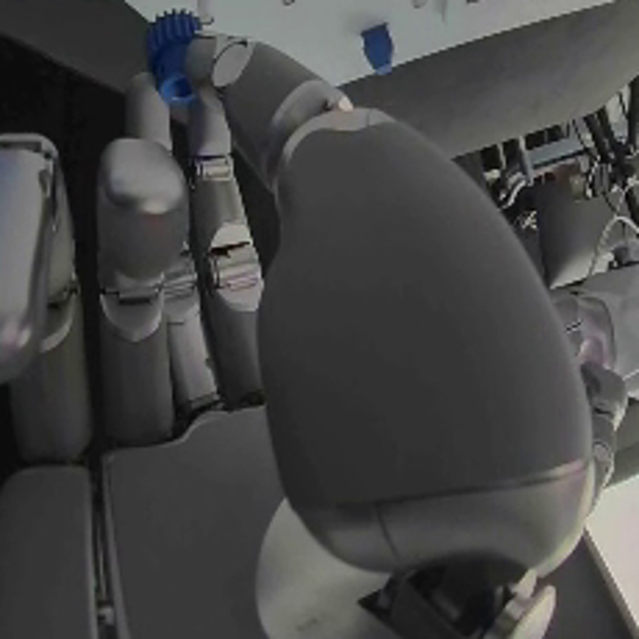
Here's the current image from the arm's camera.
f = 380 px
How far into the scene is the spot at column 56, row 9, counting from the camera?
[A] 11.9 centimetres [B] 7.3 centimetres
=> A
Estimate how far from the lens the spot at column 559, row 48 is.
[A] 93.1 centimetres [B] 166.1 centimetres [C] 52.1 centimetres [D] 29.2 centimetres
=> D
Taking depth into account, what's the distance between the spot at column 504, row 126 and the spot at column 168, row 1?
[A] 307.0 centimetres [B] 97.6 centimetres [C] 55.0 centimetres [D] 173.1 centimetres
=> C
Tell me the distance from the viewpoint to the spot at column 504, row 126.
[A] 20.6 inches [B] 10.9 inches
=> A
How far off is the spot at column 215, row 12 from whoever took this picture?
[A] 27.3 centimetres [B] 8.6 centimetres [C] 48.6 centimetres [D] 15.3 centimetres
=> D
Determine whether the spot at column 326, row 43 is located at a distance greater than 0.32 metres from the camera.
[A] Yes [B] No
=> B
